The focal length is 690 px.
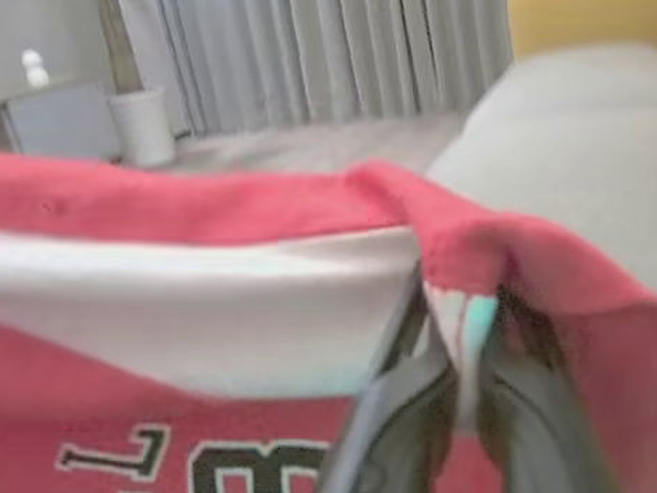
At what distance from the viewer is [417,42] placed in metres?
3.658

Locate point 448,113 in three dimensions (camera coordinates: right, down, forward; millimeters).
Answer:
(649, -728, 3714)

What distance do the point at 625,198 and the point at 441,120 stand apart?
8.894ft

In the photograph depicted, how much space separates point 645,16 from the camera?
2378 mm

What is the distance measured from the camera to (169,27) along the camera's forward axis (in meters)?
4.122

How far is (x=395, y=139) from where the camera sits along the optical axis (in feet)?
10.785

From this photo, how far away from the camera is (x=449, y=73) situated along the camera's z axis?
365.7cm

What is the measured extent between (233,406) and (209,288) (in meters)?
0.022

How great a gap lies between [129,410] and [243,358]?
26mm

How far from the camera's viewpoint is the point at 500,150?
1.174 metres

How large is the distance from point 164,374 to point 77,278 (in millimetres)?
25

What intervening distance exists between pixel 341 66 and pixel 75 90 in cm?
141.5

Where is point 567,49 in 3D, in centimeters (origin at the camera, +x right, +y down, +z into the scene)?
(90.4, -75.1, 250.5)

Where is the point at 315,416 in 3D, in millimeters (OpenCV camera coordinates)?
(-2, 30, 127)

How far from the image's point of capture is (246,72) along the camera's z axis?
4.058 meters

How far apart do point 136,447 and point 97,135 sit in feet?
10.436

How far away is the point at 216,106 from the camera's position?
419.3 cm

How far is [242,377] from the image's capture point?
0.427 feet
